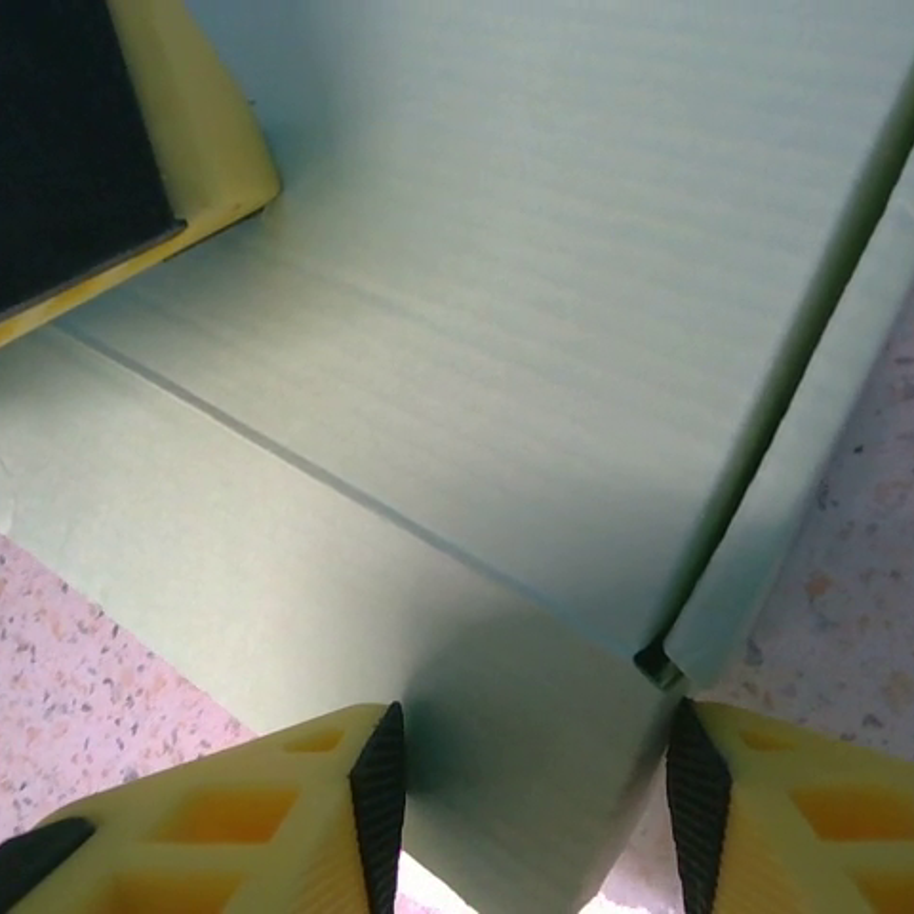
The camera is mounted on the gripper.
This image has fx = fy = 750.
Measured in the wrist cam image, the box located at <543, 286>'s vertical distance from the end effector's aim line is 5 centimetres up.
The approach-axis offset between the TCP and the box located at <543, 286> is 3 centimetres.
